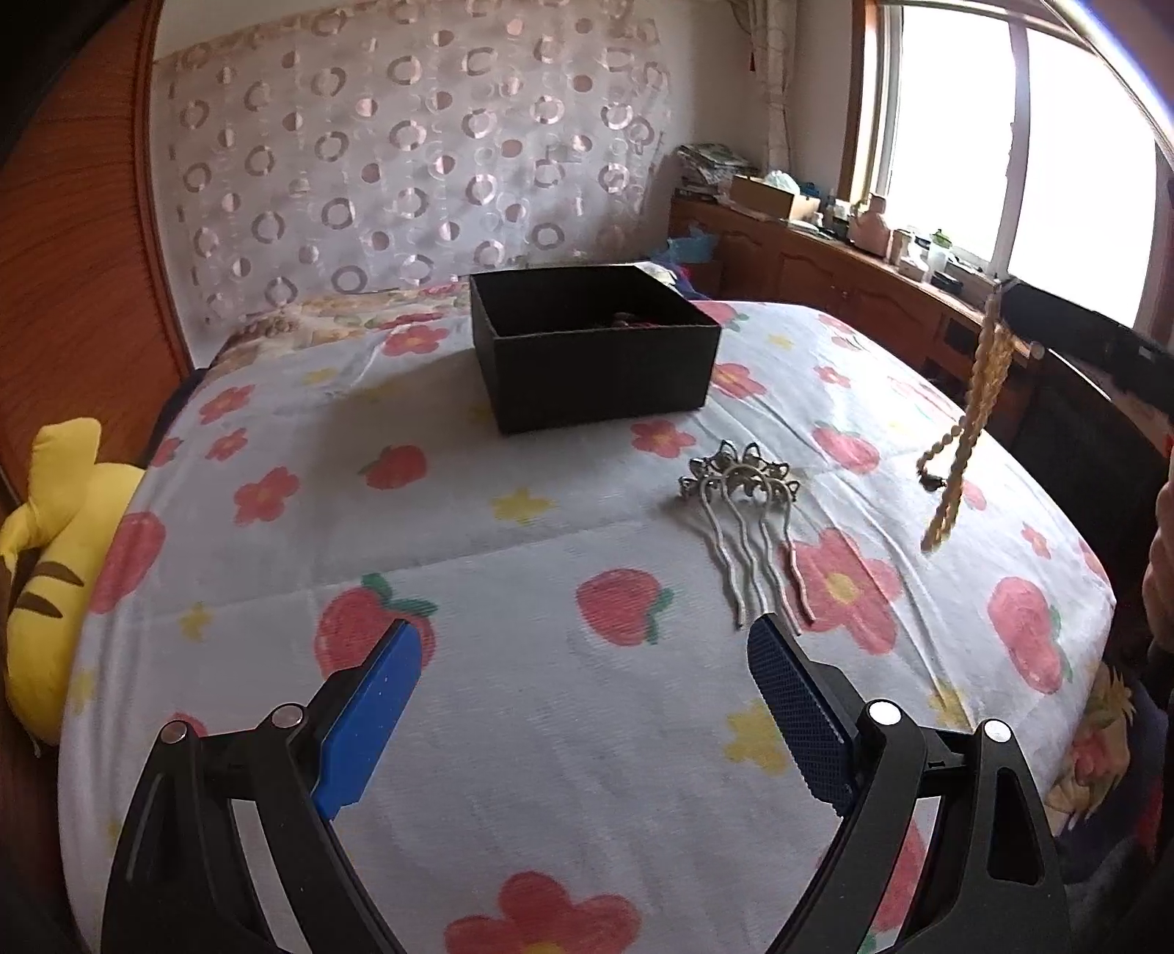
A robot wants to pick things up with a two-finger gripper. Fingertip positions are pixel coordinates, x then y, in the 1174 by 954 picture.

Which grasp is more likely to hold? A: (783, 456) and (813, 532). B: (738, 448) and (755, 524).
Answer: B

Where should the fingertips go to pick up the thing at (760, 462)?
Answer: [[735, 448], [751, 522]]

